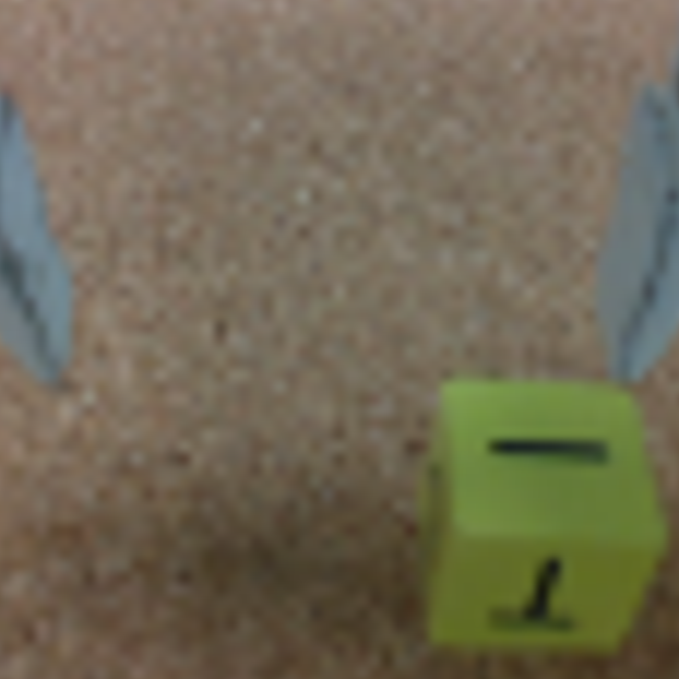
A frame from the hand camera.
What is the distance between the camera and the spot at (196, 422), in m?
0.257 m
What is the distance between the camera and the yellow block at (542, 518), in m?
0.202 m
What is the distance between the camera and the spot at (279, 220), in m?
0.304 m
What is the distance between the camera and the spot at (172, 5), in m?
0.368 m
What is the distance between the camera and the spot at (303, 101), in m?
0.340 m
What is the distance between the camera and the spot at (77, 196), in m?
0.304 m
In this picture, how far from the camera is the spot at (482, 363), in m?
0.276 m
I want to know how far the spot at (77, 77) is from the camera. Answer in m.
0.338 m
